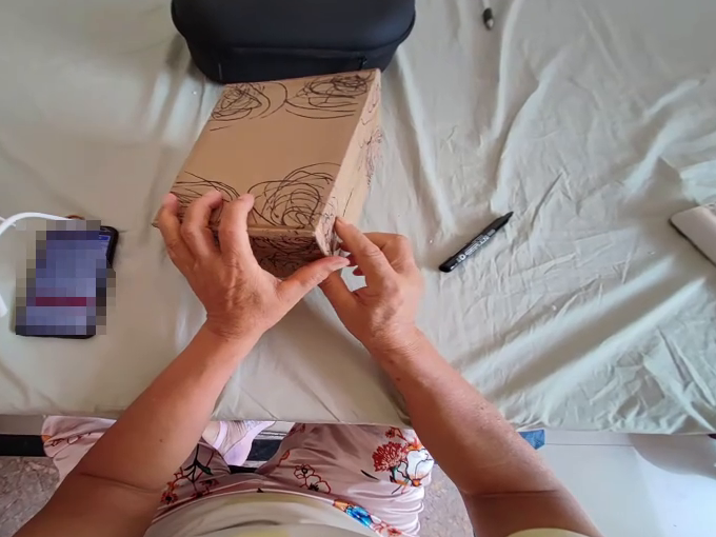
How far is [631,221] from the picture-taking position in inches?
19.98

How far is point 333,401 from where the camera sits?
1.036ft

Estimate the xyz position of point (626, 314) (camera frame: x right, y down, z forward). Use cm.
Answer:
(27.9, 7.1, 44.1)

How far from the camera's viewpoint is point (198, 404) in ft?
0.794

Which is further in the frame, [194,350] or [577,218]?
[577,218]

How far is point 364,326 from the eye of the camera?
11.06 inches

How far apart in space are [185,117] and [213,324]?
38.8 centimetres

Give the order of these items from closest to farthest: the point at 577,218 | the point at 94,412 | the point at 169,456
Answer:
the point at 169,456 < the point at 94,412 < the point at 577,218

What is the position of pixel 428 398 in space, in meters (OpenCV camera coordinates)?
(0.059, 0.149, 0.294)

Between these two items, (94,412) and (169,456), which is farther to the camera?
(94,412)

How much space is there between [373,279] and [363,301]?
0.089ft

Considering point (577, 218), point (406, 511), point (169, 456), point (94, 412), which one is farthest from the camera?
point (577, 218)

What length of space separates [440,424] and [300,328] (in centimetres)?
16.7

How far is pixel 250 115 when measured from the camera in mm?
300

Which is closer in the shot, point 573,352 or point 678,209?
point 573,352

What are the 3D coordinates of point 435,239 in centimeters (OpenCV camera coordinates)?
(8.3, -4.1, 42.9)

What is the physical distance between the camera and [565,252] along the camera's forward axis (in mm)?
463

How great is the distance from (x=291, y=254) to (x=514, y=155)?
0.381 meters

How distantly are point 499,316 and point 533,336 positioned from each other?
0.140 feet

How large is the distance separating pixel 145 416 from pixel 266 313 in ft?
0.505

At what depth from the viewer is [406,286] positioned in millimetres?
274

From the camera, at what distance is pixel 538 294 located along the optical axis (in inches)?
16.88

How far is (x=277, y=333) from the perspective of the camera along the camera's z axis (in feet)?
1.079
